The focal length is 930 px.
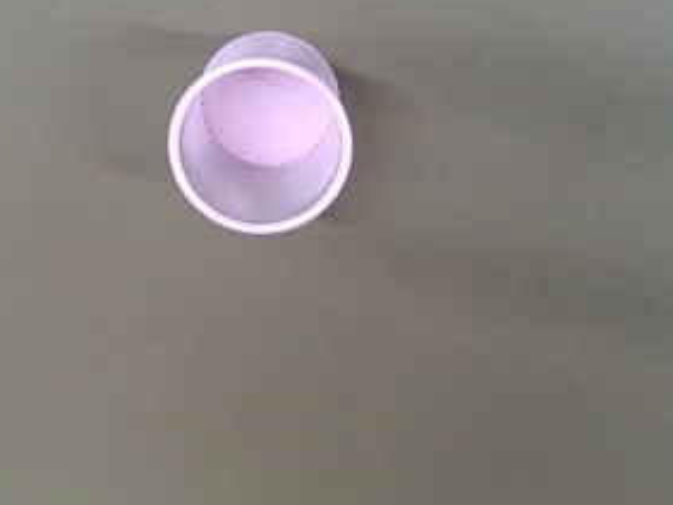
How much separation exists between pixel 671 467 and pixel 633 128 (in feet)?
0.781

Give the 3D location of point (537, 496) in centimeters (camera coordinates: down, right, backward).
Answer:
(16.5, 13.5, -64.7)

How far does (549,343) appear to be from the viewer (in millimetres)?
602

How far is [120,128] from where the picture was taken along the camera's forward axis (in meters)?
0.541

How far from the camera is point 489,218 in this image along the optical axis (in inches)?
22.39

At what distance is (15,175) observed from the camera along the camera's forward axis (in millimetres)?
550

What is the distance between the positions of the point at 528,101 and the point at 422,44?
70mm

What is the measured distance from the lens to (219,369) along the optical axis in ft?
1.983

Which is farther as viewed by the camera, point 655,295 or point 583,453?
point 583,453

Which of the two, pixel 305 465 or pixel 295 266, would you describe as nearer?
pixel 295 266

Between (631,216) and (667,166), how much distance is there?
36 mm

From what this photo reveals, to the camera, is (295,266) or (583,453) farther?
(583,453)

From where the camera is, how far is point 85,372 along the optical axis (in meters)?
0.602

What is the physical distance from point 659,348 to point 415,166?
198mm

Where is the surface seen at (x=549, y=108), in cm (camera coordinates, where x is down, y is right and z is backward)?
(-8.3, 12.1, -54.5)

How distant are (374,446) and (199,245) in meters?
0.182

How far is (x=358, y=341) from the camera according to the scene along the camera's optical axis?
0.598 m

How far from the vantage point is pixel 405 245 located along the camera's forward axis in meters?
0.574

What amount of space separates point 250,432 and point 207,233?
0.144m

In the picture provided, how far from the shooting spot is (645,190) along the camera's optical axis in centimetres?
56.5

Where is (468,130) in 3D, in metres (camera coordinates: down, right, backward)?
(-0.071, 0.075, -0.548)
